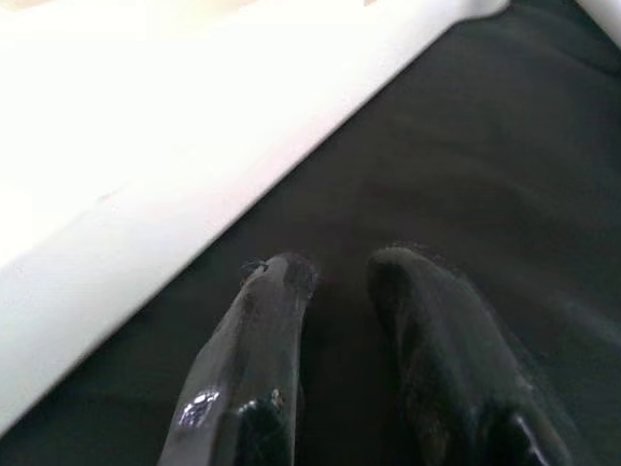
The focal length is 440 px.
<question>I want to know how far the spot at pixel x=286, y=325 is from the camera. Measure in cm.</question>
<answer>6.7 cm.</answer>
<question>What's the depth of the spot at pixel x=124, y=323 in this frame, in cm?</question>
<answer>10.2 cm.</answer>
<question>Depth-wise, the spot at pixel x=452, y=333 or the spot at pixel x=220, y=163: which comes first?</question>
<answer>The spot at pixel x=452, y=333.</answer>
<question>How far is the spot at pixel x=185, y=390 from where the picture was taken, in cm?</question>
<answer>6.3 cm.</answer>
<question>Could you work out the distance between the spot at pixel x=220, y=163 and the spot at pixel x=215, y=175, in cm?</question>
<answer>0.3 cm.</answer>
